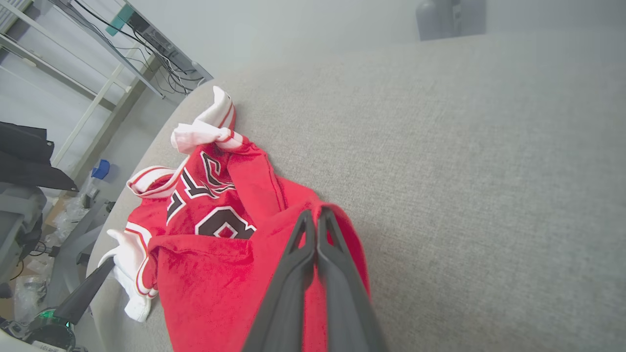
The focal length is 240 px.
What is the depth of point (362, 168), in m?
0.19
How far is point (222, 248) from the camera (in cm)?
18.8
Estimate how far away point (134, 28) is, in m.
1.28
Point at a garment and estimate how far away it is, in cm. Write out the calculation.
Location: (203, 237)
Endpoints: (165, 316), (298, 184)
Size in the image = sqrt((298 - 165)^2 + (316 - 184)^2) = 187 px
Actual size ≈ 14.7 cm
Depth = focal length * actual size / size in the image = 240 * 14.7 / 187 = 18.9 cm
